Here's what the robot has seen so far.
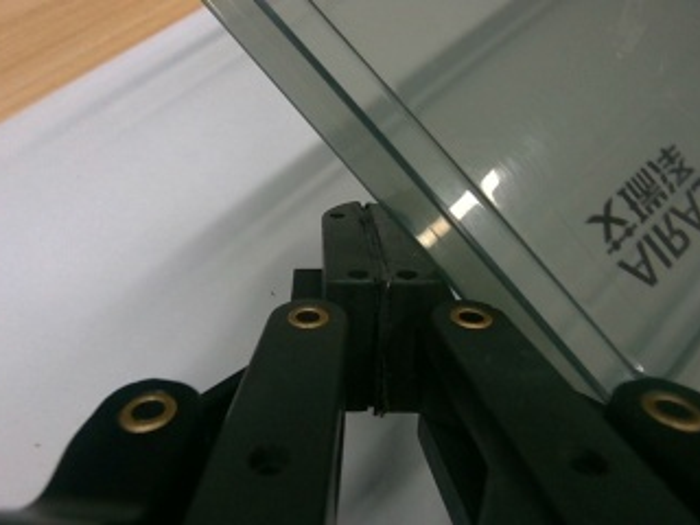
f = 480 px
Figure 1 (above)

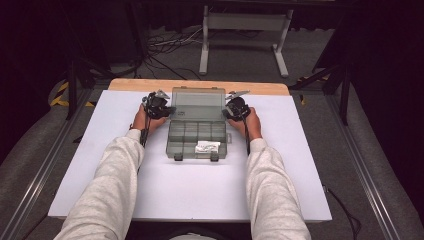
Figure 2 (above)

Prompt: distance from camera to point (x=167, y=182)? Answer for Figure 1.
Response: 12.5 cm

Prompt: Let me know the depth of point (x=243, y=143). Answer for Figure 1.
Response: 13.2 cm

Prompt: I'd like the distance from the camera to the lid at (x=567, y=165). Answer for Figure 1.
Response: 12.7 cm

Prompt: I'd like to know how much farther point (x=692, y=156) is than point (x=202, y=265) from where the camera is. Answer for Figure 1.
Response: 2.0 cm

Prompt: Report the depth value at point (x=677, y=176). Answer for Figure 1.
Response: 12.9 cm

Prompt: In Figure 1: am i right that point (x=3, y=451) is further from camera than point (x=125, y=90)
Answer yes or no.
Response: no

